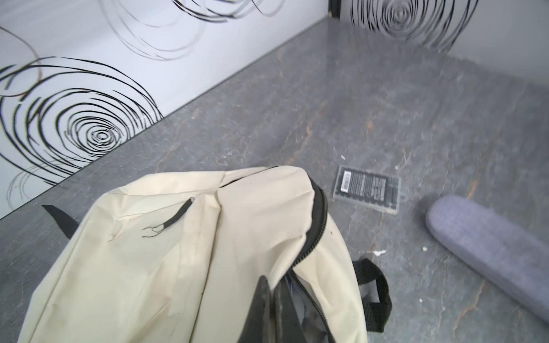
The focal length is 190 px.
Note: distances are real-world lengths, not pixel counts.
Calculate the distance from the point at (114,86) to the point at (133,27).

They're about 5.1 inches apart.

How much larger is the depth of the point at (111,159) than that of the point at (107,222)?

The gap is 5.7 inches.

Looking at this photo, what's the depth of the point at (72,65)?

I'd estimate 15.4 inches.

Looking at this photo, what's the depth of the point at (133,27)?

16.0 inches, roughly.

Tell me the distance from the camera to the point at (114,86).

About 17.6 inches.

In this picture, how far from the camera is the point at (119,185)?

Approximately 16.1 inches.

What's the distance from my viewpoint to the point at (165,40)?

17.7 inches or so.

